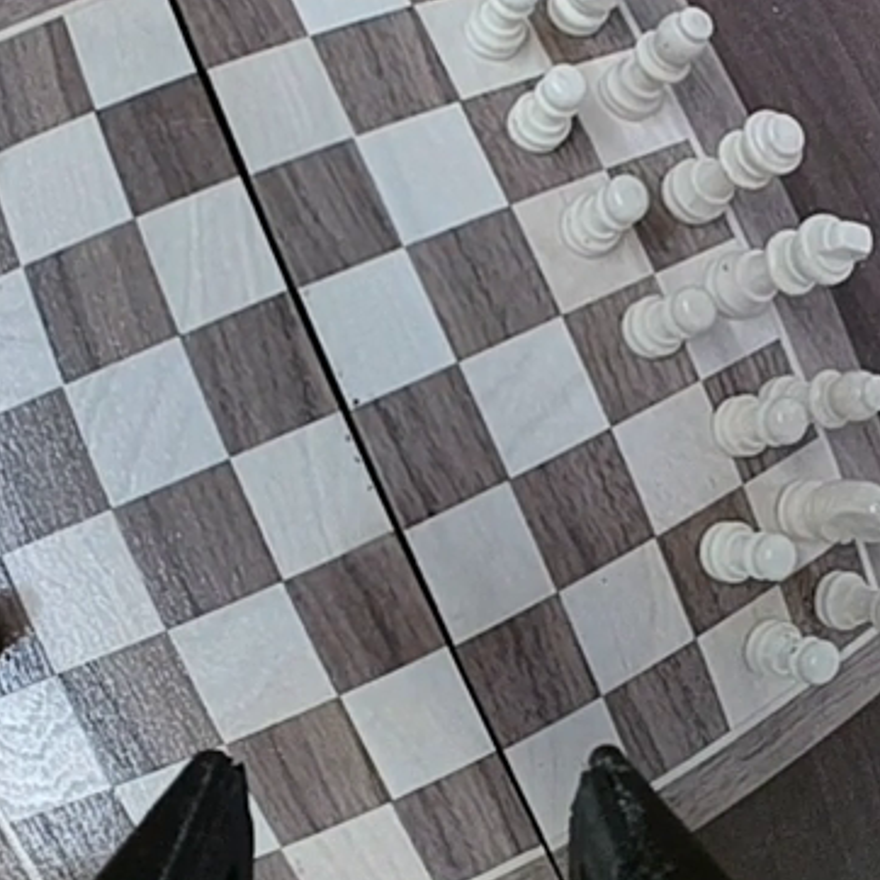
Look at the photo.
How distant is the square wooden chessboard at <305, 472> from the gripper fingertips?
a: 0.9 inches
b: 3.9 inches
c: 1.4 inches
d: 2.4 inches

b

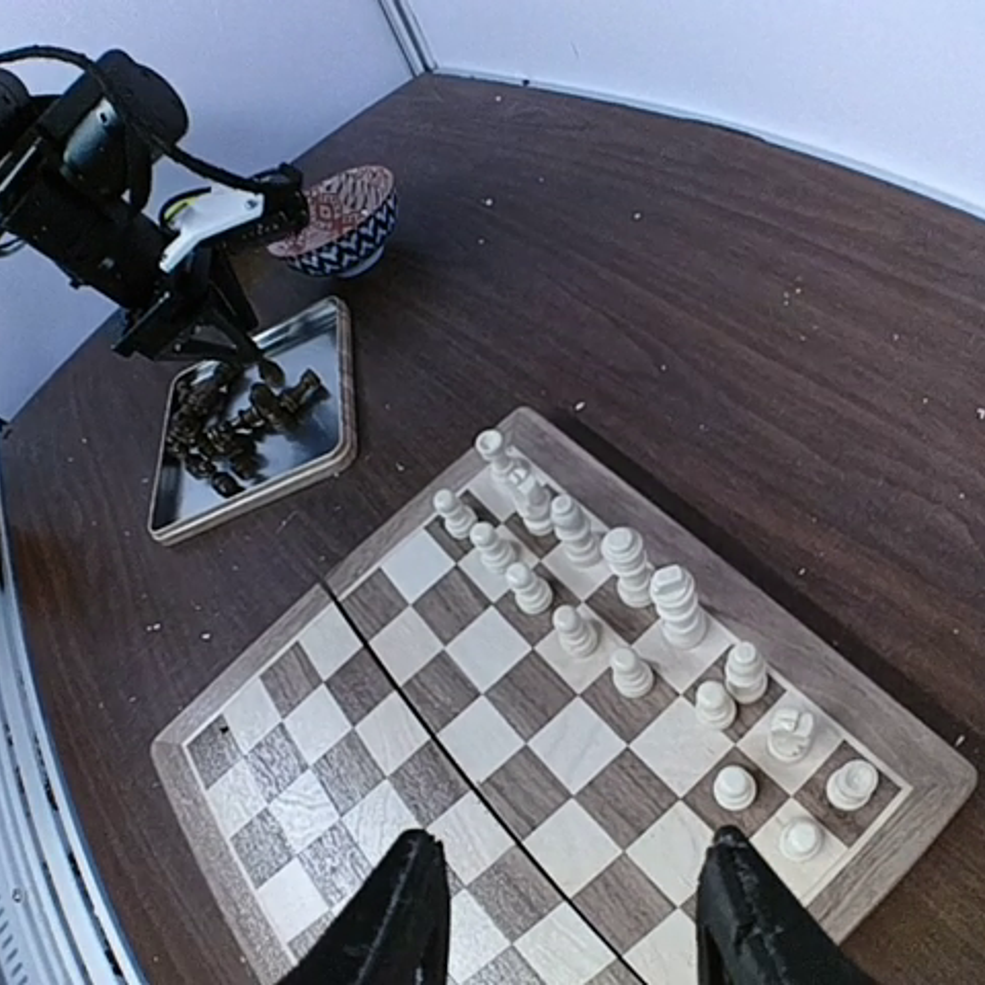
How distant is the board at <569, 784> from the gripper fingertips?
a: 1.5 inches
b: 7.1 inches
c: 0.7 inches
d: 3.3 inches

b

